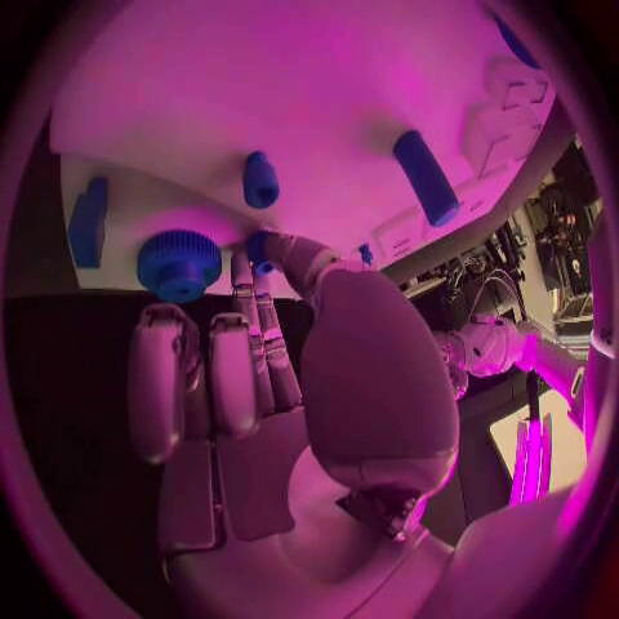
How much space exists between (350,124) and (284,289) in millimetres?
184

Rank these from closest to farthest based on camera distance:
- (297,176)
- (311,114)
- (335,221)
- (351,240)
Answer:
(311,114), (297,176), (335,221), (351,240)

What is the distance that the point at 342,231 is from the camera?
144 millimetres

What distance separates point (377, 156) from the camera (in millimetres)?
69

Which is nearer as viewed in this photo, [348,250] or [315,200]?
[315,200]

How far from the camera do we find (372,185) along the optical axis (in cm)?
9.2

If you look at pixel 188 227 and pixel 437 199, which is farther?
pixel 188 227

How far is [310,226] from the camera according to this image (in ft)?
0.399

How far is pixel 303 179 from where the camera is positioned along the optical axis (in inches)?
3.07

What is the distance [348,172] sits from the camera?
0.257 feet

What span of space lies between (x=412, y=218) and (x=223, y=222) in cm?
16.9

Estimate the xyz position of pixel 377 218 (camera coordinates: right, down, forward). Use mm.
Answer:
(65, -65, 140)

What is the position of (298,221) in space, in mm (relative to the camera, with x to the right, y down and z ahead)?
(-4, -47, 112)

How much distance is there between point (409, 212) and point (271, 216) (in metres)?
0.134

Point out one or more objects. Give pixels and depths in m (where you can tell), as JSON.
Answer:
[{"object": "blue block", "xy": [87, 221]}, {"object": "small blue peg", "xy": [261, 246], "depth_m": 0.110}, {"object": "blue knurled disc", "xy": [179, 265], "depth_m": 0.085}]

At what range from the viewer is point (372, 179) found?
8.7 cm

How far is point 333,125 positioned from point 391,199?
0.083 m

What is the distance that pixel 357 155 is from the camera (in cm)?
6.8
